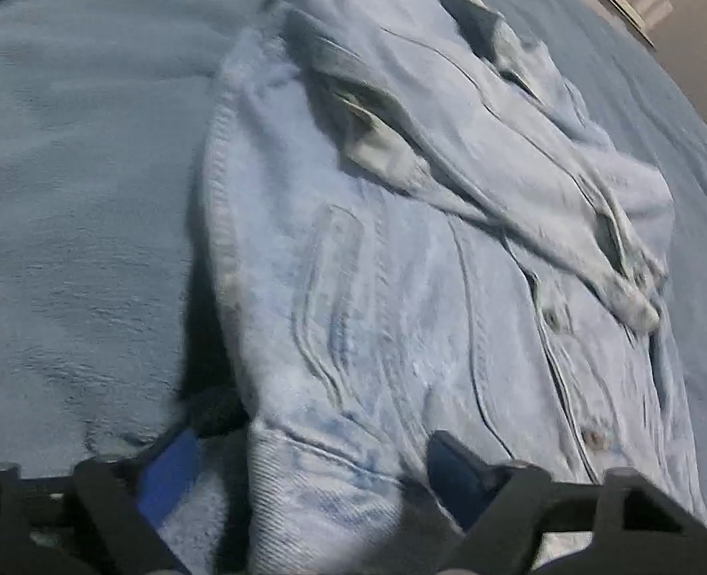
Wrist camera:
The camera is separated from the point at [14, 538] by 5.5 centimetres.
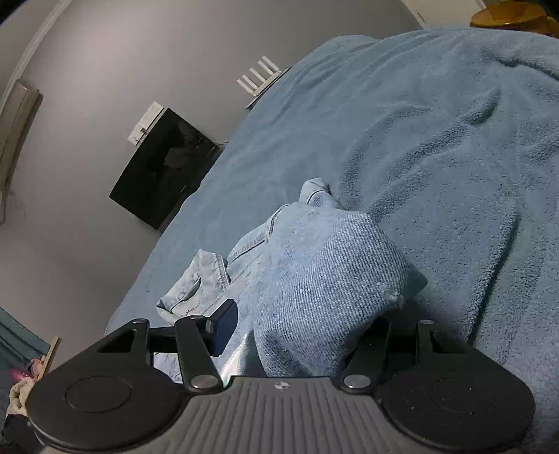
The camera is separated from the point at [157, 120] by 155.0 centimetres.
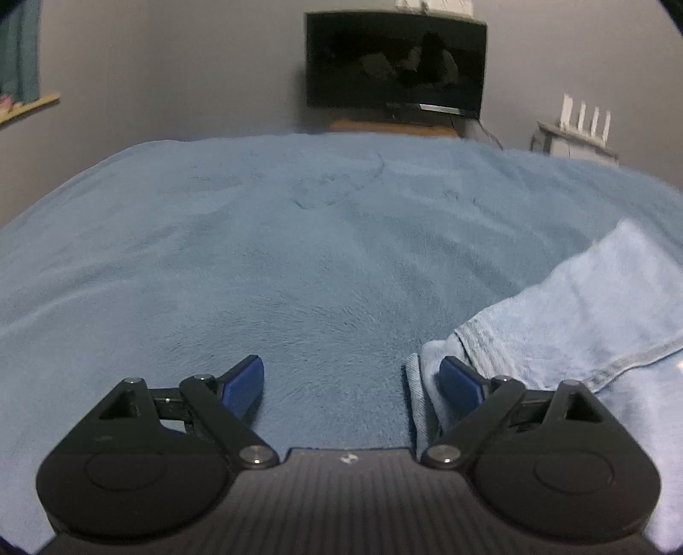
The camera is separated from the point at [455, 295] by 25.2 centimetres.
